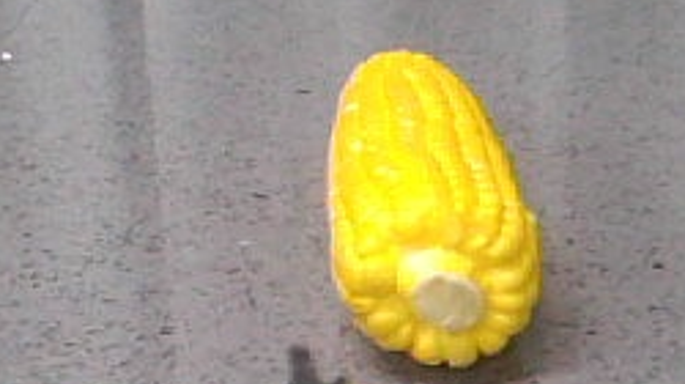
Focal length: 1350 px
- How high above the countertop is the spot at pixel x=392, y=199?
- 4.3 cm
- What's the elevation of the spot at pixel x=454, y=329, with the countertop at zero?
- 1.8 cm
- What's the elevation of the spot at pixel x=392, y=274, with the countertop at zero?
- 3.0 cm
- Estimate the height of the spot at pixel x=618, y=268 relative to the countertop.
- 0.0 cm
